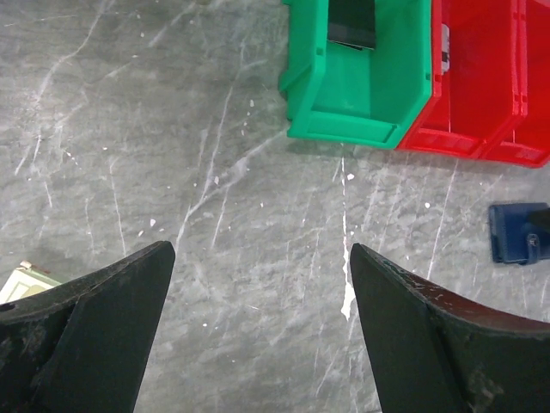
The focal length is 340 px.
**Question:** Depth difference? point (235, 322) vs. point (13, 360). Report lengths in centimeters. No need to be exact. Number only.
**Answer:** 25

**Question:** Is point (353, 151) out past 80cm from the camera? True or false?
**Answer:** false

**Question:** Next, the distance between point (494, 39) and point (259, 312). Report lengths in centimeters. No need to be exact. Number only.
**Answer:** 38

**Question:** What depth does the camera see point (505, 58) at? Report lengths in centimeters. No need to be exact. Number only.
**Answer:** 35

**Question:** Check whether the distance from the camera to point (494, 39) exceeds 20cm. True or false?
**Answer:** true

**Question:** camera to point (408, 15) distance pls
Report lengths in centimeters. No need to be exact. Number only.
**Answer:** 32

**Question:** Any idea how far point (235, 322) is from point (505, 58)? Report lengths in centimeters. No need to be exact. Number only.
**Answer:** 39

